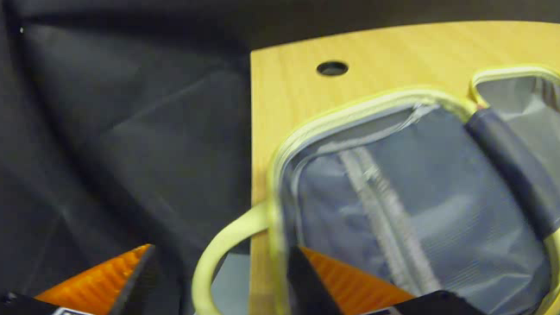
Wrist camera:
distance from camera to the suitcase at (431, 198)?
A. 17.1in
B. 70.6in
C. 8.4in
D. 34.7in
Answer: C
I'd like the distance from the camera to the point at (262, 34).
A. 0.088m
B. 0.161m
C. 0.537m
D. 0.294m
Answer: C
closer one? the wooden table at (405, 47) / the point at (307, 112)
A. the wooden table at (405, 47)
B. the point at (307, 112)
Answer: B
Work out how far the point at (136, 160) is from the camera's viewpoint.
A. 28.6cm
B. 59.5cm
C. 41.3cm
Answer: B
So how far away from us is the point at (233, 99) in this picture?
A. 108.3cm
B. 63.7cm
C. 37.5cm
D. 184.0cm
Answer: B
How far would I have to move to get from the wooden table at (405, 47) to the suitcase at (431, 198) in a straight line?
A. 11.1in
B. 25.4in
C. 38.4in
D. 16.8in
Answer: D
